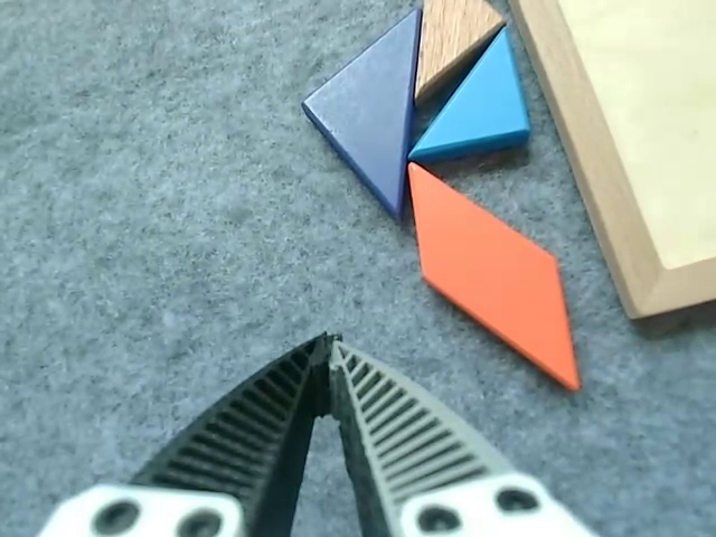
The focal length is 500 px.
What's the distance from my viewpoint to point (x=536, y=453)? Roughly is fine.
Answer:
approx. 13 centimeters
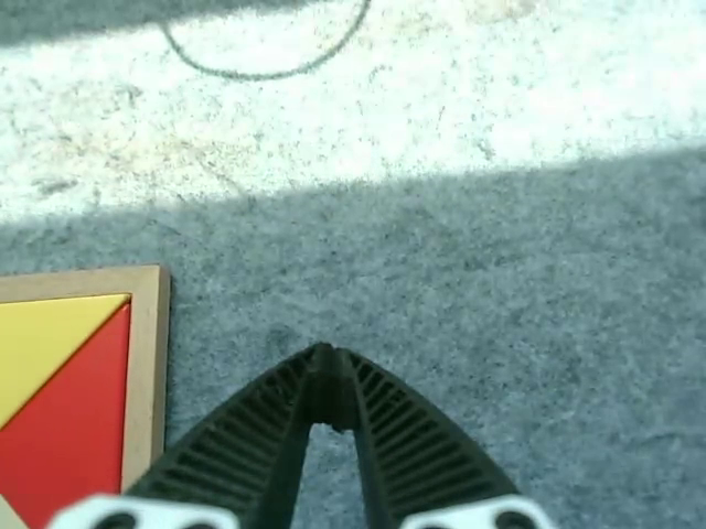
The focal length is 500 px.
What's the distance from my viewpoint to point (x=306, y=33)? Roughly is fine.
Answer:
approx. 20 centimeters
